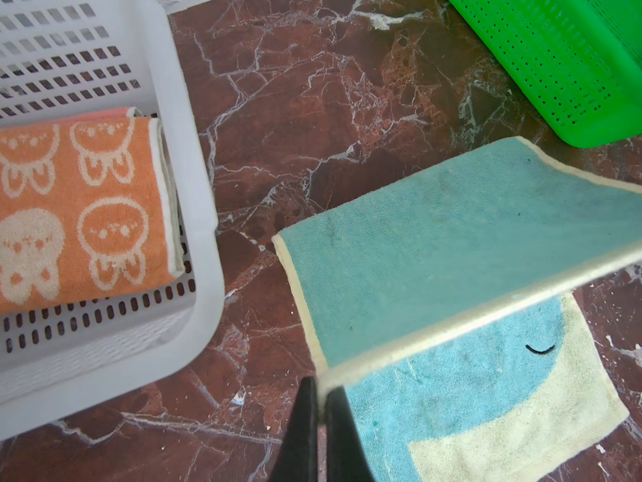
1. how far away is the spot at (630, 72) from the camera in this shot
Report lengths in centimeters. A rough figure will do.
20 cm
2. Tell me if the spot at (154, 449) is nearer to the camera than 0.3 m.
Yep
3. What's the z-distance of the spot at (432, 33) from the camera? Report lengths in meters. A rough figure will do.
0.31 m
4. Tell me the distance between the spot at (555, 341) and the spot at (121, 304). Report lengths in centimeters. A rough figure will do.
39 cm
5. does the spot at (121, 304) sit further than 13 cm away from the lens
Yep
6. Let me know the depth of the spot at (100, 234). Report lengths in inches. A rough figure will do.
8 in
